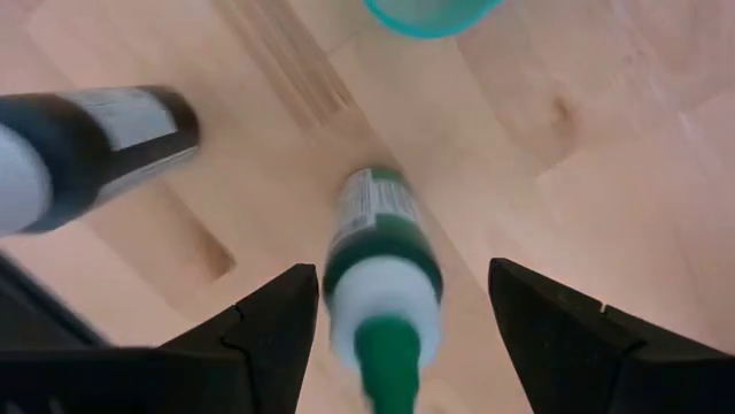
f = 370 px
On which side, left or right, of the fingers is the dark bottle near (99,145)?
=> left
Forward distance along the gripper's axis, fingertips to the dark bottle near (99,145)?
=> 8 mm
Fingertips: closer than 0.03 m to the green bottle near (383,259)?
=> yep
